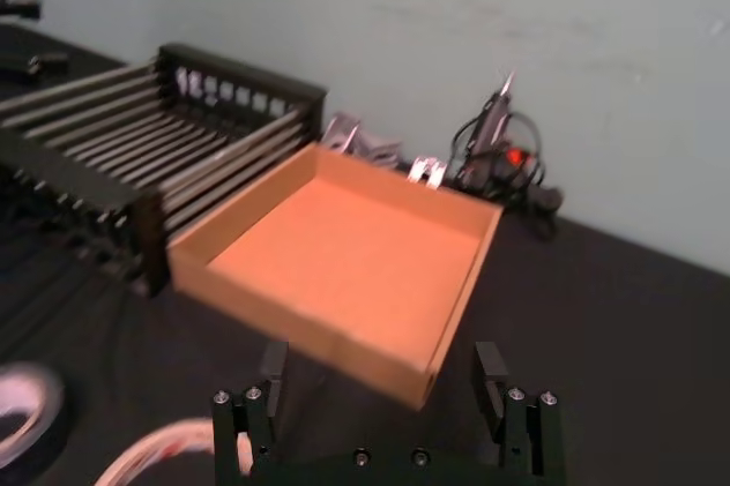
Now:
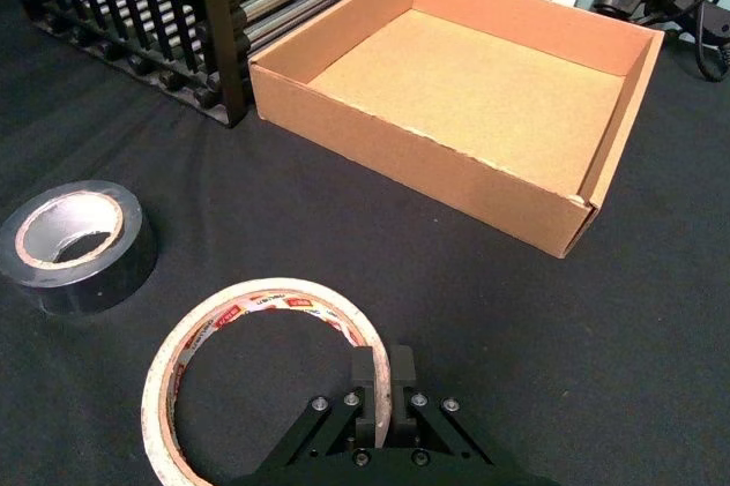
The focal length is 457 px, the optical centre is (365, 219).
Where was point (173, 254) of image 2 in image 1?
[88, 427]
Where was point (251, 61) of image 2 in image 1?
[169, 247]
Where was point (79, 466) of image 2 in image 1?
out of view
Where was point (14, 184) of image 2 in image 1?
out of view
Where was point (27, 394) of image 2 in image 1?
out of view
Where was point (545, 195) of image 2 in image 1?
[398, 361]
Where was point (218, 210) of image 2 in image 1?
[133, 381]
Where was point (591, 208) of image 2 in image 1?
[431, 371]
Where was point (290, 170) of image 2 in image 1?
[199, 338]
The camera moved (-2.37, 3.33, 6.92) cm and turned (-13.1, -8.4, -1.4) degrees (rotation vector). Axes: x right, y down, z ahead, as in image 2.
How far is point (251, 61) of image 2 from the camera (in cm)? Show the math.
Match in image 1: (169, 247)
Lens distortion: small
Without the rotation = (169, 247) rotated by (13.1, 8.4, 1.4) degrees = (243, 139)
Disparity in y = 139 − 61 = 78 px
Pixels from centre = 139 − 219 = -80 px
Depth = (focal length × move down − pixels from centre × move ahead) / disparity = (457 × 3.33 − (-80) × 6.92) / 78 = (1521.81 − (-553.6)) / 78 = 2075.41 / 78 = 26.6 cm
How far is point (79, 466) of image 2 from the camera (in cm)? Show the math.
Match in image 1: out of view, so can't triangulate
Estimated depth ≈ 15.6 cm
